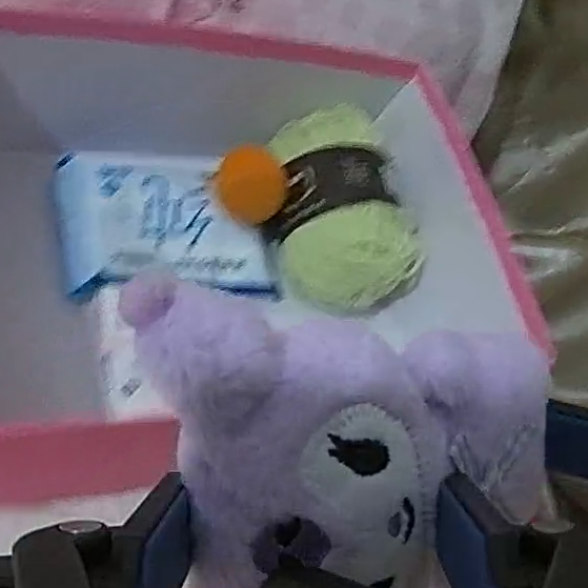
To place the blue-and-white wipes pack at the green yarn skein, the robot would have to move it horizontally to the right in the image.
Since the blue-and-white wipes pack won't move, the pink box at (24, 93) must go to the right in the image to meet it.
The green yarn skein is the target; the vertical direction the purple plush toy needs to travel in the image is up.
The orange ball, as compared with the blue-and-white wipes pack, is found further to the right in the image.
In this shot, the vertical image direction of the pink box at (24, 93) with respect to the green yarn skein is up.
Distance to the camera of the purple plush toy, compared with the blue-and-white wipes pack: closer.
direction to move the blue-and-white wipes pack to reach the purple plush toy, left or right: right
